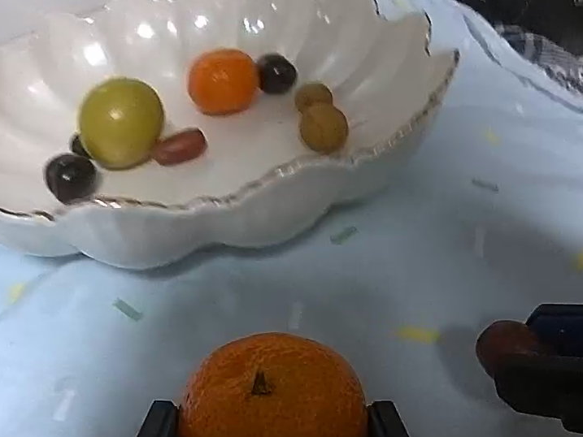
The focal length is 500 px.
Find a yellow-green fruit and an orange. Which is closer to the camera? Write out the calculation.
Yellow-green fruit: at (121, 113), depth: about 23.7 cm
Orange: at (275, 413), depth: about 10.2 cm
Depths: 10.2 < 23.7
Closer to the camera: orange
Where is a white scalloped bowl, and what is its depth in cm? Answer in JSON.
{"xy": [257, 186], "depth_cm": 15.1}
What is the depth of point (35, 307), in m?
0.207
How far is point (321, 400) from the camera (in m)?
0.106
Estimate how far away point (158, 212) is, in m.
0.150
